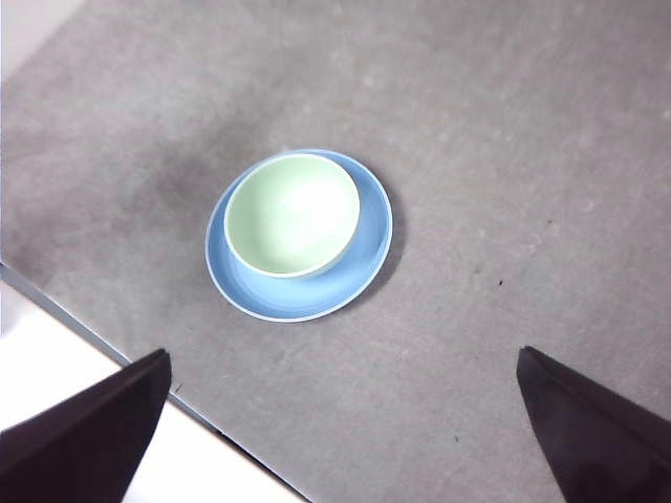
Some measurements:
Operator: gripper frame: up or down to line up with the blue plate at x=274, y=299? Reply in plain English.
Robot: For pointing at the blue plate at x=274, y=299, the required vertical shift in the gripper's own frame is down.
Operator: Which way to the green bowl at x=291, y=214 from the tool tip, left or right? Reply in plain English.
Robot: To bring the tool in line with the green bowl, nudge it left.
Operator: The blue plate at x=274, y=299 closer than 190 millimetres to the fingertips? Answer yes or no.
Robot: No
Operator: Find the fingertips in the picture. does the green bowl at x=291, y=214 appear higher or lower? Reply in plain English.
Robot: The green bowl at x=291, y=214 is higher in the picture.
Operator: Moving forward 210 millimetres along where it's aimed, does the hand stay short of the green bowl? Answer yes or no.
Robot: Yes
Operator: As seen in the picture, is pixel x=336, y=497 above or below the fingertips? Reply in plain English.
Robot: In the picture, pixel x=336, y=497 is below the fingertips.
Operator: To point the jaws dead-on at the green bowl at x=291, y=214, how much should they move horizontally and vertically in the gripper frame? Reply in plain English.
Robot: To center the green bowl at x=291, y=214 on the tool axis, the gripper moves 57 millimetres to the left and 78 millimetres down.
